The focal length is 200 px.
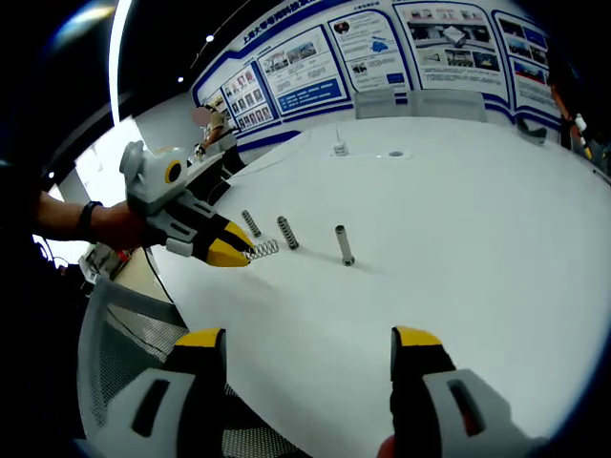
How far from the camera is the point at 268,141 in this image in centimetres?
319.3

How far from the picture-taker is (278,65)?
1.97 metres

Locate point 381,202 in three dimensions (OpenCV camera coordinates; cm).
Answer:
(12.9, -6.0, 34.0)

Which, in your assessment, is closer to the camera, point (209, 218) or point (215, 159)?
point (209, 218)

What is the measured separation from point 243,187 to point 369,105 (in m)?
1.74

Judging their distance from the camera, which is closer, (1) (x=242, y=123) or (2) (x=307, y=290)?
(2) (x=307, y=290)

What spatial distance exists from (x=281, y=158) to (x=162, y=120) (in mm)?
4472

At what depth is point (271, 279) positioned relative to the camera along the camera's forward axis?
0.940 feet

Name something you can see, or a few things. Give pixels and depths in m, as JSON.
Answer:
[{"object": "bare metal pin", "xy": [343, 244], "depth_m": 0.240}]

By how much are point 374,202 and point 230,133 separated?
96.56 inches

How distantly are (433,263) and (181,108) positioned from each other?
209.01 inches

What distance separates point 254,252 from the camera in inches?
9.23

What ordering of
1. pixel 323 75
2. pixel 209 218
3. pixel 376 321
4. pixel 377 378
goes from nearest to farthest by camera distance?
1. pixel 377 378
2. pixel 376 321
3. pixel 209 218
4. pixel 323 75

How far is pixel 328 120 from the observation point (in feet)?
7.56

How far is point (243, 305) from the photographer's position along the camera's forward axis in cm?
26.2

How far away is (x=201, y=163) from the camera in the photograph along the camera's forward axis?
6.812 ft

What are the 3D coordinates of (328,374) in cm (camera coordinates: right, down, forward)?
(1.9, 13.4, 16.1)

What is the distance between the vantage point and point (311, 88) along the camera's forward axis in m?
2.05
